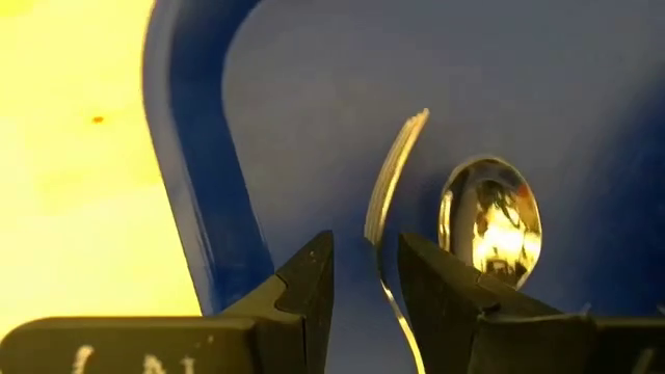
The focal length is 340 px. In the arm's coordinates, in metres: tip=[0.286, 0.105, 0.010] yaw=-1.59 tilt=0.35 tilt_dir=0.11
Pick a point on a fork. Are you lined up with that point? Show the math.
Fork: at (395, 156)
Where the gripper would land: (364, 239)
Gap right in the picture ≈ 0.012 m
Gap up in the picture ≈ 0.032 m
Picture right, in the arm's axes = (cos(yaw), sin(yaw)) = (cos(-1.59), sin(-1.59)) = (-0.019, -1.000)
Picture up, in the arm's axes = (-sin(yaw), cos(yaw)) = (1.000, -0.019)
Move = gap right × picture right + gap up × picture up = 0.012 × (-0.019, -1.000) + 0.032 × (1.000, -0.019) = (0.032, -0.013) m
Target = tip + move = (0.286, 0.105) + (0.032, -0.013) = (0.318, 0.092) m
Length of the move = √(0.032² + (-0.013)²) = 0.035 m
Lined up (within 0.02 m)? 0.035 ≥ 0.02, so no
